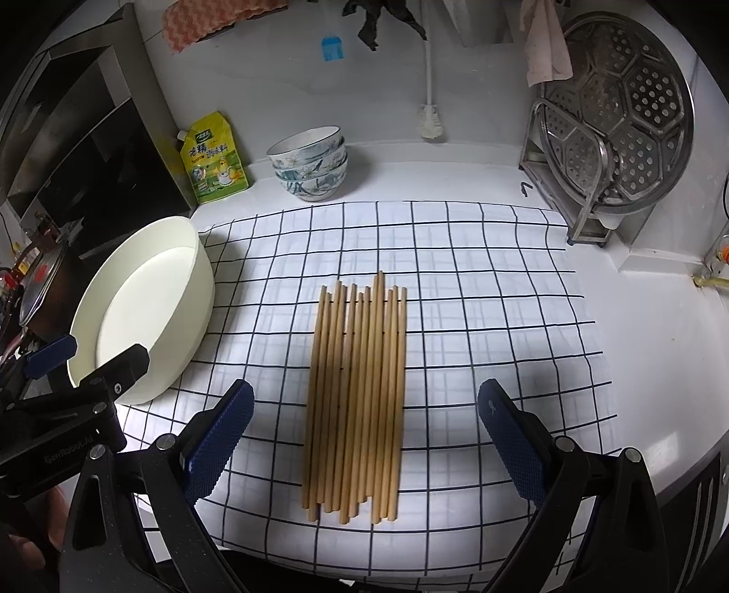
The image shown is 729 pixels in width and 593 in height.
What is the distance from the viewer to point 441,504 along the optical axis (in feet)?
0.628

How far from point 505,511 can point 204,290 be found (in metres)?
0.388

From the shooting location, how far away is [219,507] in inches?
7.74

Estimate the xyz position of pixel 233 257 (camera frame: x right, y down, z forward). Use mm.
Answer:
(-195, -79, 373)

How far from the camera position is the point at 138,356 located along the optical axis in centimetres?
11.7

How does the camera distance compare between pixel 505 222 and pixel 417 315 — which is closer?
pixel 417 315

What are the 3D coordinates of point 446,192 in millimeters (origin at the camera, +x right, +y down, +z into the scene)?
(128, -190, 408)

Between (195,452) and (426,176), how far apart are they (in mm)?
485

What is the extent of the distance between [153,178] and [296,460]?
55.3cm

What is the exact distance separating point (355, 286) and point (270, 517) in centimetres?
26.2

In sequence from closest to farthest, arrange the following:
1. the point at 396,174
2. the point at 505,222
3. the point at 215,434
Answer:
the point at 215,434 < the point at 505,222 < the point at 396,174

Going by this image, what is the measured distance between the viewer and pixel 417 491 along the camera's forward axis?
20.1cm

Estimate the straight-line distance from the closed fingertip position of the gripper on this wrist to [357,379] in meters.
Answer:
0.136

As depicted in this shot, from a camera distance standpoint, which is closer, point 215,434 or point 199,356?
point 215,434

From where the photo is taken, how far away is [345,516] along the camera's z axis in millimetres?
192

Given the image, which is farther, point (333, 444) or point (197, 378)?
point (197, 378)

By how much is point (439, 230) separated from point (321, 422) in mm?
271

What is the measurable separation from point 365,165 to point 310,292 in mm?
293

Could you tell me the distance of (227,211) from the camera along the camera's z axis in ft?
1.495

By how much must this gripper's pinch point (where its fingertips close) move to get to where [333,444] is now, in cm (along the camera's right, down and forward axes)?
(-3.1, 8.3, 10.1)

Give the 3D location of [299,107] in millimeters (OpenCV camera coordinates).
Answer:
(-115, -352, 381)

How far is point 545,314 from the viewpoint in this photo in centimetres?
27.2

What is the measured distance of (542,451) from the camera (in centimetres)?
6.1

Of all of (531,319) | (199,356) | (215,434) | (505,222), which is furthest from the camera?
(505,222)

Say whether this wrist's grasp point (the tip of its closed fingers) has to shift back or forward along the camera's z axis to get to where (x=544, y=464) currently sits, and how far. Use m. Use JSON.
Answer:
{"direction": "back", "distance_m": 0.072}

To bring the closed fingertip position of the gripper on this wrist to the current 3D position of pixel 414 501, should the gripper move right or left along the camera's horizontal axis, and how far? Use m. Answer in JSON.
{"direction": "right", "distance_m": 0.040}

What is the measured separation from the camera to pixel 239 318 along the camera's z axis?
1.040 ft
